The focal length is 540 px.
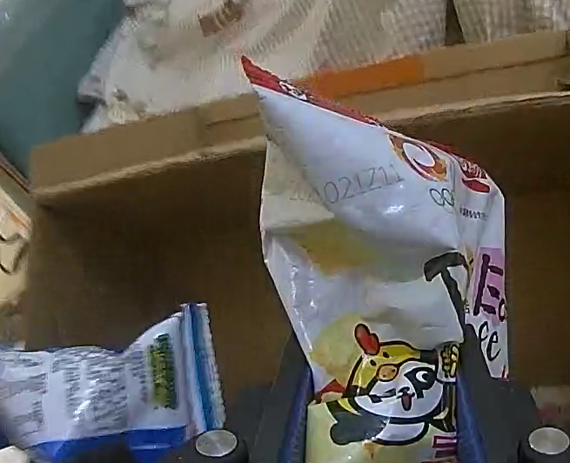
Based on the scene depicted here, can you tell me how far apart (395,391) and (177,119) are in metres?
0.331

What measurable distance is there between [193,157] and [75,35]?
59.5 centimetres

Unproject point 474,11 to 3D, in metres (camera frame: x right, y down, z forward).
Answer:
(0.144, -0.173, 0.376)

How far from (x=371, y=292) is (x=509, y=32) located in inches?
12.79

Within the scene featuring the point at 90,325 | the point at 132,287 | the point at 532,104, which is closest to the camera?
the point at 532,104

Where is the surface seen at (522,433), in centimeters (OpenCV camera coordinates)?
(3.9, 3.5, 8.0)

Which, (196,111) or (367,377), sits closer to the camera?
(367,377)

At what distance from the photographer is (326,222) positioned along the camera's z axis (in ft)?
0.369

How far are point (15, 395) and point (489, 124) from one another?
0.203m

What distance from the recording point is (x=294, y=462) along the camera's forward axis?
0.086 meters

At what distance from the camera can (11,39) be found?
57.2 cm

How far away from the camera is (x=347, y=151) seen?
112mm

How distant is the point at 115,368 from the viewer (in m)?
0.193

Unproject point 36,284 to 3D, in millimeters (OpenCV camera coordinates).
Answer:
(-135, 29, 267)

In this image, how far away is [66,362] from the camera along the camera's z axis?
0.626 feet

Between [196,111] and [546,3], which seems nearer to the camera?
[546,3]

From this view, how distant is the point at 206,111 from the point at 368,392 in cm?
34.8

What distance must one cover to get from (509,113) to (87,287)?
244 mm

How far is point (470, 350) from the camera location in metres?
0.107

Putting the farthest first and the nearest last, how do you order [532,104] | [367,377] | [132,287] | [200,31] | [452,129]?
[200,31] > [132,287] > [452,129] > [532,104] > [367,377]

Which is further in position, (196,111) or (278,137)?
(196,111)

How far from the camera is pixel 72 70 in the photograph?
0.682 meters

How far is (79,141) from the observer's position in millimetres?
310
